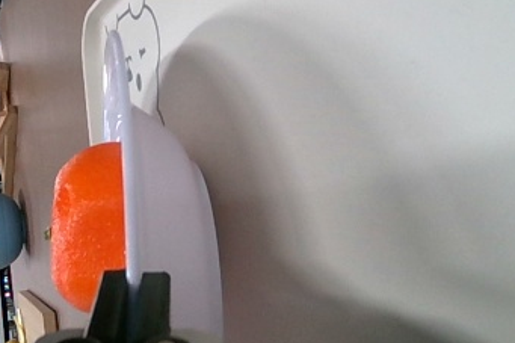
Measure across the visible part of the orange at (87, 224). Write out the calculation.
Physical span ≈ 6.2 cm
Opposite edges: (87, 148), (87, 312)
Apparent span = 312 − 148 = 164 px
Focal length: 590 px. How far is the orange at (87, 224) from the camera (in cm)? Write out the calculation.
Distance from the camera = focal length × physical span ÷ apparent span = 590 × 6.2 ÷ 164 = 22.3 cm
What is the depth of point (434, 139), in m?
0.138
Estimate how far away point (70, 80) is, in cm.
55.4
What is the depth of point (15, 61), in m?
0.933
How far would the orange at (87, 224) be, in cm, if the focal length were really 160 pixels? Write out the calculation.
Distance from the camera = focal length × physical span ÷ apparent span = 160 × 6.2 ÷ 164 = 6.0 cm
